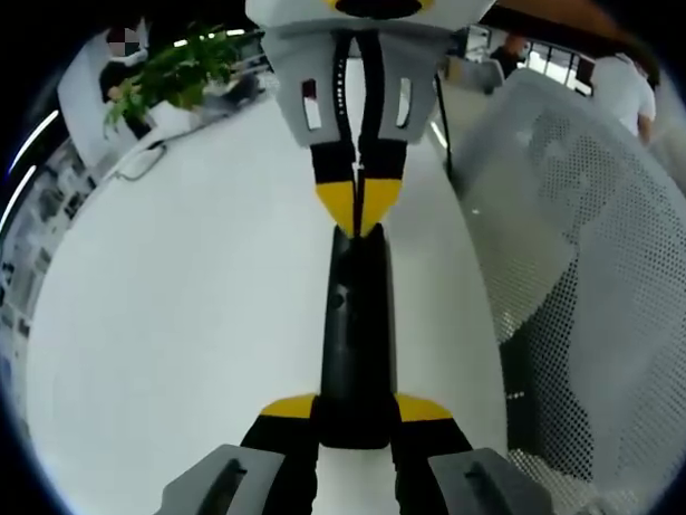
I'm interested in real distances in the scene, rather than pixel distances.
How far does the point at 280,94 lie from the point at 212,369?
174 millimetres

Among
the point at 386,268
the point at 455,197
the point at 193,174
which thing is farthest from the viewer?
the point at 193,174

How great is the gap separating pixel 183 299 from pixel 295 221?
12.4cm

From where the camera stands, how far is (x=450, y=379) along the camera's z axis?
121 millimetres

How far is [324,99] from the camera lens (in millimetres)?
95

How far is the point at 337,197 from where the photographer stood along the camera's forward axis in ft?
0.434

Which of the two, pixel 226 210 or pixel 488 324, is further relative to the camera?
pixel 226 210

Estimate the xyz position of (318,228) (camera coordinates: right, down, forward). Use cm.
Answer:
(-2.1, -2.5, 20.1)

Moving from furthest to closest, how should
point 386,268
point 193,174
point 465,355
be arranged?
point 193,174
point 386,268
point 465,355

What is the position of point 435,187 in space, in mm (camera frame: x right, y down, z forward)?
(94, -74, 223)

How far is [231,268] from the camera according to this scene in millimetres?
186

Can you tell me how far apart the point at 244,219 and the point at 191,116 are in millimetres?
510

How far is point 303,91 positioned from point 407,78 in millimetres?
51

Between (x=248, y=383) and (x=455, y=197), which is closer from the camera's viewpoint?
(x=248, y=383)

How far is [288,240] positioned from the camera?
0.196 m

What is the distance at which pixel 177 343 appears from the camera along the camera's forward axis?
14.9 cm

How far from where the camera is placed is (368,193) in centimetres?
13.2

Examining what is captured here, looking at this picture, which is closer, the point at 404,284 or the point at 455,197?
the point at 404,284

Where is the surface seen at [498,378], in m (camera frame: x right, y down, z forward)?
(0.101, 0.077, 0.115)

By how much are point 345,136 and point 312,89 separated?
0.031m

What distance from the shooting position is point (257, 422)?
0.071 metres

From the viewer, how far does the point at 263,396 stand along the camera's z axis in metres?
0.126

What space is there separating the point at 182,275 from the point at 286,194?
0.431 feet
